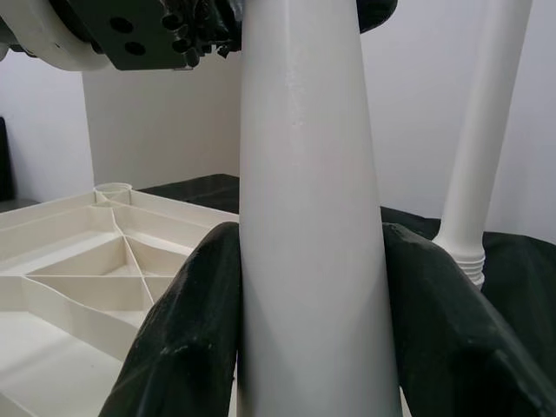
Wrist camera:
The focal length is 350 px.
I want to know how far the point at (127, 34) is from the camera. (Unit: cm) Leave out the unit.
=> 10.0
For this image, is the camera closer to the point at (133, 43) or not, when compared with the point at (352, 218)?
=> no
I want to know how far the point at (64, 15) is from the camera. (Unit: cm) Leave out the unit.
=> 10.5
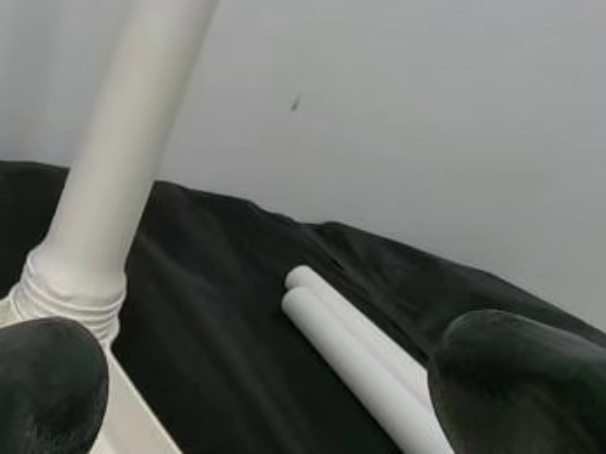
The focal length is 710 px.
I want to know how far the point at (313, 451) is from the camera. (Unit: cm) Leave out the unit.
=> 41.0
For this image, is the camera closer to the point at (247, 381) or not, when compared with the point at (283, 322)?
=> yes
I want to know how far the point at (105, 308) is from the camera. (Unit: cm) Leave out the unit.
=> 31.2
